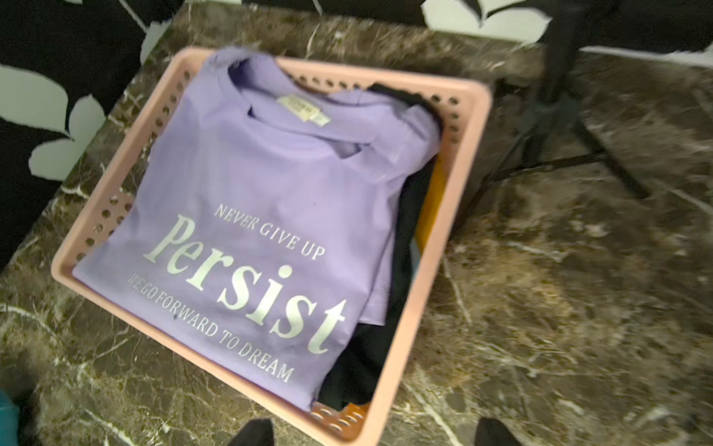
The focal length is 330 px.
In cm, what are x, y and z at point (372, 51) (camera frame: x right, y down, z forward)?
(2.0, -19.5, 41.2)

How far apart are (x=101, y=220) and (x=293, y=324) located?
0.23 meters

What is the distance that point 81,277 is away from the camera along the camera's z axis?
0.31 m

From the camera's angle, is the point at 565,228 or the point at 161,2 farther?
the point at 161,2

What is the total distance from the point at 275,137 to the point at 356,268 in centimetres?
14.4

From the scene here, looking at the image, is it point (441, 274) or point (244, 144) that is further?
point (244, 144)

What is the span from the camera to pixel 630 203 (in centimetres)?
25.9

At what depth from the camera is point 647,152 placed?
0.882 ft

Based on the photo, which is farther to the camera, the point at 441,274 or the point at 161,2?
the point at 161,2

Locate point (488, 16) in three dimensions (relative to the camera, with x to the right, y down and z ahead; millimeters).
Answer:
(147, -212, 369)

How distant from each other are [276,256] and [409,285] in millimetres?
111

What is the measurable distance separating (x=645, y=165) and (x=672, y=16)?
12.5cm

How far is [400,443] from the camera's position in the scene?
0.25 metres

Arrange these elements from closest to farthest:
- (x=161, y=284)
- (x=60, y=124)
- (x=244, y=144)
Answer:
(x=161, y=284) → (x=244, y=144) → (x=60, y=124)

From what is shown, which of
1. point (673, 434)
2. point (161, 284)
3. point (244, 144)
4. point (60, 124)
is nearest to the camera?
point (673, 434)

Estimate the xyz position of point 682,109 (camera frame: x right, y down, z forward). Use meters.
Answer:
(0.278, -0.090, 0.273)

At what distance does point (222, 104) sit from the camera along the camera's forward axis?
33.3 centimetres

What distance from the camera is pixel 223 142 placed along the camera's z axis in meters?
0.33

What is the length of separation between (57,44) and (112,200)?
296mm

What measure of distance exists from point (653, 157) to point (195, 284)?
396 mm

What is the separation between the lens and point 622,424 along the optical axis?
8.31 inches

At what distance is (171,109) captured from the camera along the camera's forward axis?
364mm

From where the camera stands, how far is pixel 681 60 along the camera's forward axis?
0.946ft
